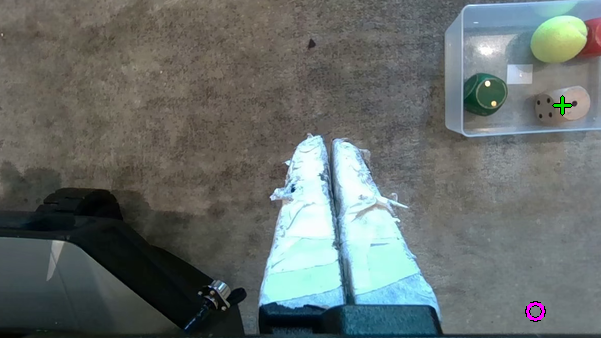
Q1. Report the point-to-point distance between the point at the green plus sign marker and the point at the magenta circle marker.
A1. About 355 mm

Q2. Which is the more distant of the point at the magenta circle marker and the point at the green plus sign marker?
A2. The point at the magenta circle marker

